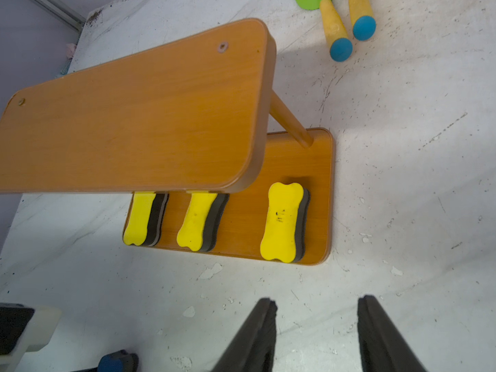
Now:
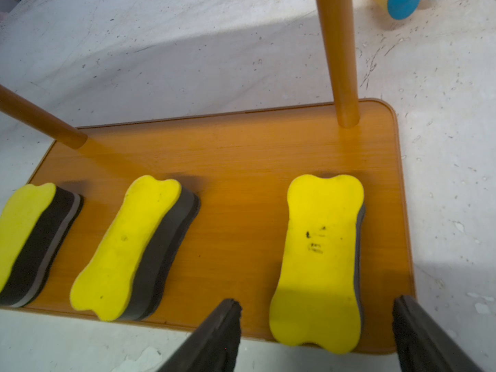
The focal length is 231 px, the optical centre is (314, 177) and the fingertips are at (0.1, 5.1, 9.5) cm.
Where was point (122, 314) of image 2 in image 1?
[200, 249]
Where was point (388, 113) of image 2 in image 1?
[328, 137]
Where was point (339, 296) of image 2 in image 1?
[288, 240]
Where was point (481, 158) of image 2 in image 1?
[381, 160]
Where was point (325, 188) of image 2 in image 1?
[285, 190]
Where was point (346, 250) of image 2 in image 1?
[292, 221]
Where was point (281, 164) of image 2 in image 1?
[269, 171]
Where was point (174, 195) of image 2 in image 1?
[215, 194]
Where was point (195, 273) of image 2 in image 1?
[230, 230]
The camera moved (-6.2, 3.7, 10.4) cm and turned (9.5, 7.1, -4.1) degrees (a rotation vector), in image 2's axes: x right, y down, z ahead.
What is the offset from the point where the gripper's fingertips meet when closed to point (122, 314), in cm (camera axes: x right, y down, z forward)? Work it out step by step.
Same point in image 1: (200, 249)
Lens distortion: small, but non-square pixels can throw off triangulation
Estimated depth: about 11.3 cm
Right of the camera: about -9.4 cm
Down from the camera: about 6.3 cm
From the fingertips = (right, down, depth) - fingertips = (-9.4, 6.3, 11.3) - (0.1, 5.1, 9.5) = (-9.5, 1.2, 1.8) cm
Between the fingers? no
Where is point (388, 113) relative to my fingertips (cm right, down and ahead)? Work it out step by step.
Same point in image 1: (328, 137)
Lens distortion: small
With the camera's turn undone = (328, 137) rotated by (-9.5, -7.1, 4.1) degrees = (301, 176)
Parallax in x = 301 - 388 = -87 px
Pixels from centre = 301 - 314 = -13 px
Depth = (focal length * move right - pixels from centre * move ahead) / parallax = (231 * (-6.2) - (-13) * 10.4) / (-87) = (-1432.2 - (-135.2)) / (-87) = -1297 / (-87) = 14.9 cm
Right of the camera: about 4.8 cm
Down from the camera: about -3.9 cm
From the fingertips = (right, down, depth) - fingertips = (4.8, -3.9, 14.9) - (0.1, 5.1, 9.5) = (4.7, -9.0, 5.4) cm
Between the fingers? no
